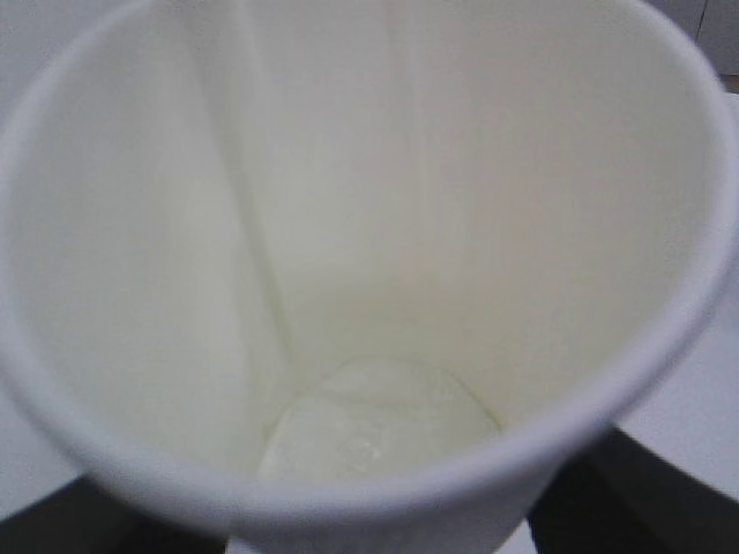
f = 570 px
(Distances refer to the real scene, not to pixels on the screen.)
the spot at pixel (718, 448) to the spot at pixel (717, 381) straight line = 4 centimeters
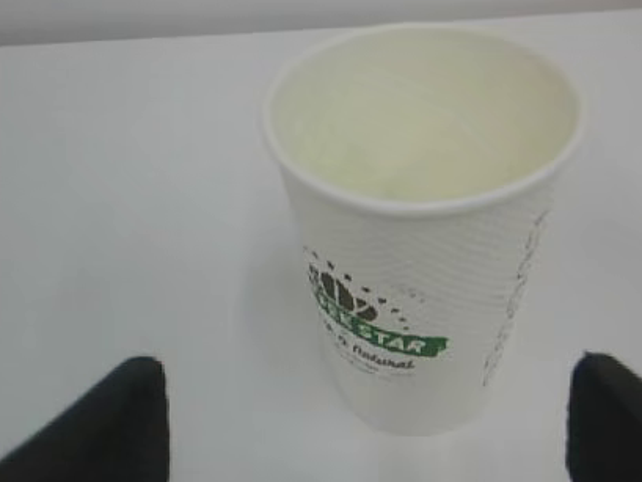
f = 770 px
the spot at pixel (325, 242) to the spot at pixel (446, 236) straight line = 3 centimeters
